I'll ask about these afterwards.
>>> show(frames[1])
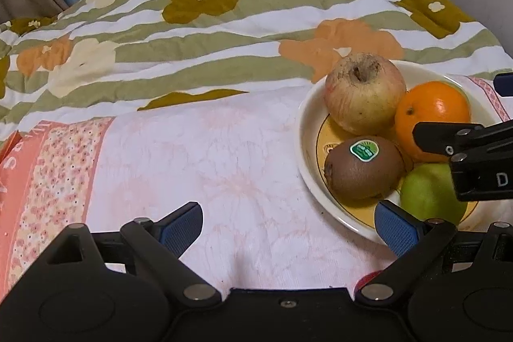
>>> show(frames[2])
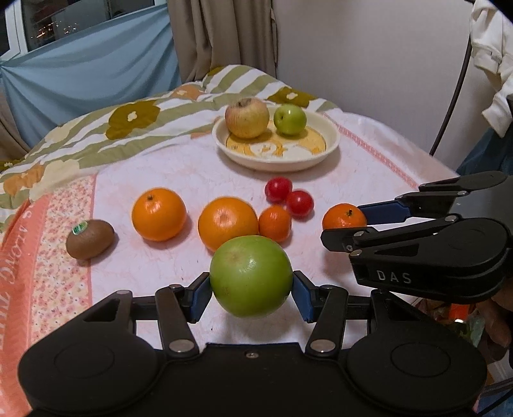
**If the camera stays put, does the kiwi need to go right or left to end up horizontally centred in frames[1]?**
left

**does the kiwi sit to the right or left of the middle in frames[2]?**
left

